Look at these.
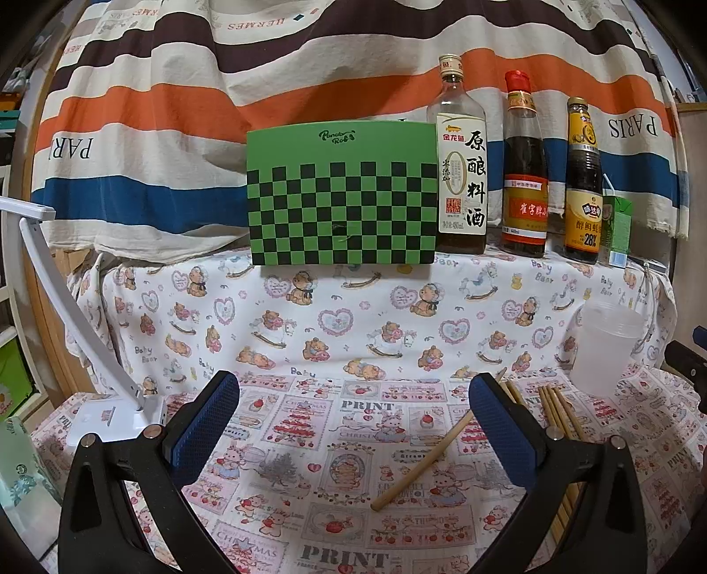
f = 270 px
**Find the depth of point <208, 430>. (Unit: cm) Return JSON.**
{"answer_cm": 7.6}

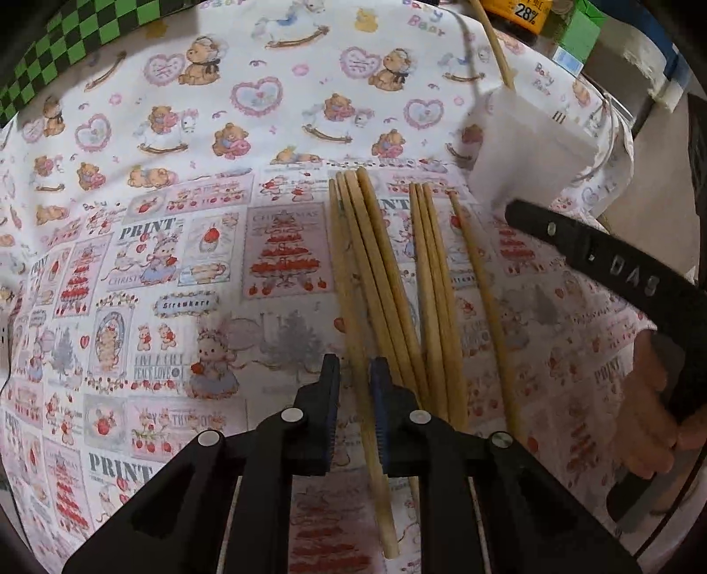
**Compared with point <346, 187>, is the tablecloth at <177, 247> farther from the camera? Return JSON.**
{"answer": false}

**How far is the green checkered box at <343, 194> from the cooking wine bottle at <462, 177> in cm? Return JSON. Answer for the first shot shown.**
{"answer_cm": 14.1}

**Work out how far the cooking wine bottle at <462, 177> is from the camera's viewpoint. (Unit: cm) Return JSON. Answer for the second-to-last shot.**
{"answer_cm": 26.3}

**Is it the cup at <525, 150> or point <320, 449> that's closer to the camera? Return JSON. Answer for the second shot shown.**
{"answer": "point <320, 449>"}

